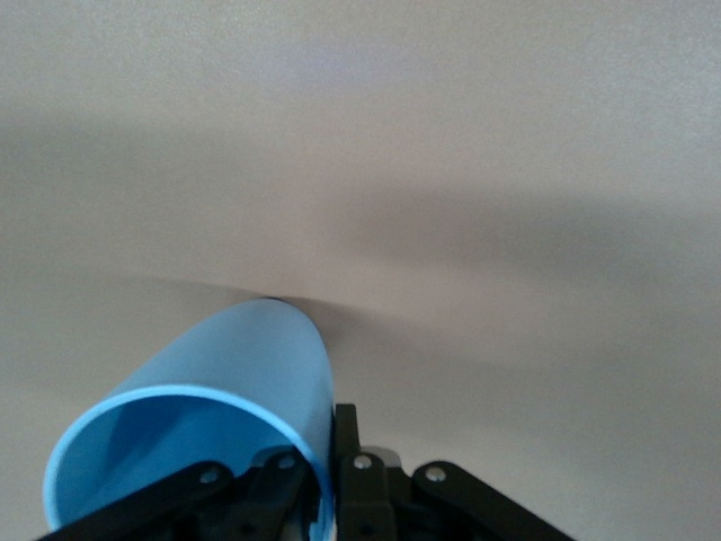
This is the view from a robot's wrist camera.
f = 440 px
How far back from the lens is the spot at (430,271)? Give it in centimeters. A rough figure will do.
20 cm

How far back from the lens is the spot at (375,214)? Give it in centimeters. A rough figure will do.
19 cm

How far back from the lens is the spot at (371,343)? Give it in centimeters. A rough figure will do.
22 cm

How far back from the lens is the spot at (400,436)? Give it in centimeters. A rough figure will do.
24 cm

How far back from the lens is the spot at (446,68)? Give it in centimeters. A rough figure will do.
17 cm

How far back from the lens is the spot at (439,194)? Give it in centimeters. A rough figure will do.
19 cm

